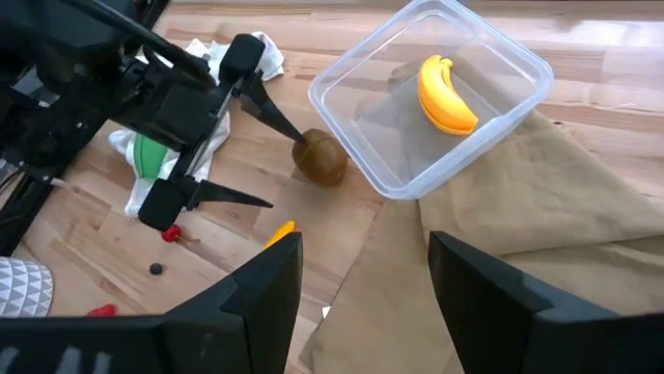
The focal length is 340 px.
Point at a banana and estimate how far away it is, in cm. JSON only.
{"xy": [448, 112], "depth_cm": 32.9}
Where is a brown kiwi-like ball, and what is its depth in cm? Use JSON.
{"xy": [319, 154], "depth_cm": 35.3}
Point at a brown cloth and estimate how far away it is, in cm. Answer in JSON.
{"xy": [535, 204], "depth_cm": 30.1}
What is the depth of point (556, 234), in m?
0.286
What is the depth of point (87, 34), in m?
0.225
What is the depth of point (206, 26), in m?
0.600
